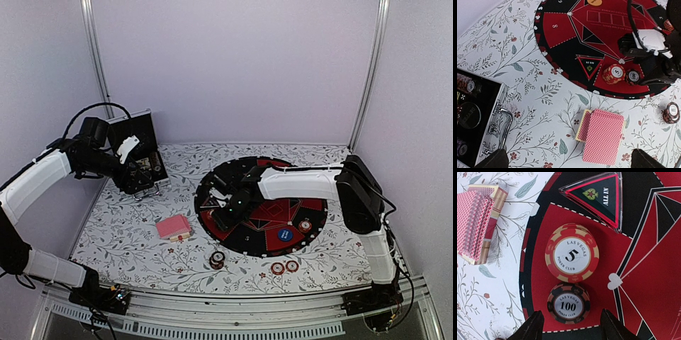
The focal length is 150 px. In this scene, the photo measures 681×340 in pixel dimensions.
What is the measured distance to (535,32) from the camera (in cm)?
37.5

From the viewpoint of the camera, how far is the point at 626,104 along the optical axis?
0.314 metres

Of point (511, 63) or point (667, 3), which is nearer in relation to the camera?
point (667, 3)

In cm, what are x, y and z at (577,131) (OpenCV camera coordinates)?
(1.7, 9.8, 29.2)

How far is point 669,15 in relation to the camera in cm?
14.6

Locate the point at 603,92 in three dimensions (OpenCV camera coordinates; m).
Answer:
(0.074, 0.020, 0.320)

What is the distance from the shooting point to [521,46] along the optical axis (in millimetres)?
361

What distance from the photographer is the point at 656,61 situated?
23.6 centimetres

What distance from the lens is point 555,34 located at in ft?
1.219

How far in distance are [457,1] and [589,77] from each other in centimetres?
43.3

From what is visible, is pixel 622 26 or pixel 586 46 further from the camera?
pixel 622 26

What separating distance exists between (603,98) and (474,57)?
0.353m

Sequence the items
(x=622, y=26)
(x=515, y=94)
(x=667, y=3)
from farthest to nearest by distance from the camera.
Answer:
(x=622, y=26) > (x=515, y=94) > (x=667, y=3)

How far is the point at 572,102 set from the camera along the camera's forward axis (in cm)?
31.4

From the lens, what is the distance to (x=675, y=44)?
0.204m

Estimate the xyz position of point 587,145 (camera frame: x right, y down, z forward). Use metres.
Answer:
(0.033, 0.110, 0.251)

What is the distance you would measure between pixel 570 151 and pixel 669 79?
0.786ft

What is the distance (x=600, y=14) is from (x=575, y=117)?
304mm

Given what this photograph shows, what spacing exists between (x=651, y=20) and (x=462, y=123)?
1.990ft

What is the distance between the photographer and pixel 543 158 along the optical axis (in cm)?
27.2

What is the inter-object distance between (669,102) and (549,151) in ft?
1.025

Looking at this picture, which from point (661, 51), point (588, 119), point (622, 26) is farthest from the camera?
point (622, 26)
